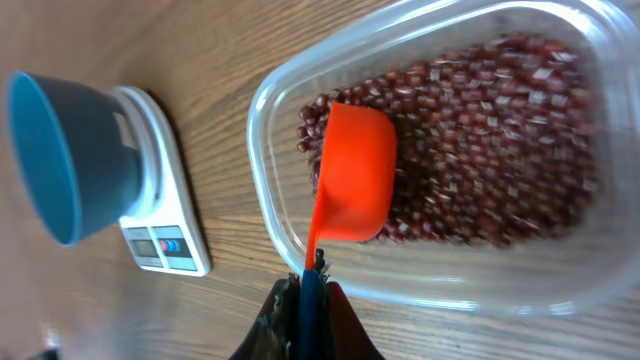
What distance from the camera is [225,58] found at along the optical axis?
280 mm

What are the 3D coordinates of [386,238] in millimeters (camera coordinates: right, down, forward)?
(39, 33, 181)

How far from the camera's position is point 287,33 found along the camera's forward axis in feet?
0.774

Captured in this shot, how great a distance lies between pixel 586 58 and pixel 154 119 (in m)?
0.335

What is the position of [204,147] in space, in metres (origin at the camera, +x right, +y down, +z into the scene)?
(-0.112, -0.031, 0.322)

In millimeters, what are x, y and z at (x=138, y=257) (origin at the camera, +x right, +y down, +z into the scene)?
(-236, 104, 426)

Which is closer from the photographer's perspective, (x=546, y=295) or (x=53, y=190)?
(x=546, y=295)

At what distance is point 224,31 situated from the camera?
0.898 feet

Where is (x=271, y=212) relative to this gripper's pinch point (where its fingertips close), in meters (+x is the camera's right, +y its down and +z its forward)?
(-0.025, -0.016, 0.083)

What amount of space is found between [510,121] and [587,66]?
0.108 ft

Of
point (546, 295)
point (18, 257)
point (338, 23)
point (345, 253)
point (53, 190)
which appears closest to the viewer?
point (546, 295)

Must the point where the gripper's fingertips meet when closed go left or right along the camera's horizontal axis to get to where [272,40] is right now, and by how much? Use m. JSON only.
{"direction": "left", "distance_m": 0.034}

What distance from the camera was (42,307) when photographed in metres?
0.908

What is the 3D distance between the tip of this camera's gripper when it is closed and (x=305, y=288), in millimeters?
14

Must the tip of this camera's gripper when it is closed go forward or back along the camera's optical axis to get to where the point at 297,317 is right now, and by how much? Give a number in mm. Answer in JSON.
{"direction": "back", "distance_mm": 22}

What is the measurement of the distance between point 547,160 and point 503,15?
0.214 feet

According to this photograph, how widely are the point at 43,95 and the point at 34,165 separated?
0.152 m

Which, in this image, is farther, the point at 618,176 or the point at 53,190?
the point at 53,190

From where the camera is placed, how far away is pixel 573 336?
16.8 cm

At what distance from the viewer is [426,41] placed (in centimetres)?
13.4

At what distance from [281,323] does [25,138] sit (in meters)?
0.429

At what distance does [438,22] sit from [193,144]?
0.276 m

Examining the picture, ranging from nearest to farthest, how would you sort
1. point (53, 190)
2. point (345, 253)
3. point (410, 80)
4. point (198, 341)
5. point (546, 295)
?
point (546, 295) < point (410, 80) < point (345, 253) < point (53, 190) < point (198, 341)

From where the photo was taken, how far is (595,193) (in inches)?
4.90

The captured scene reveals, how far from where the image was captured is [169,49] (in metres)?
0.324

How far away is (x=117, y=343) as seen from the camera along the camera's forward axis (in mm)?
600

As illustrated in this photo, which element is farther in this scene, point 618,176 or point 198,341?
point 198,341
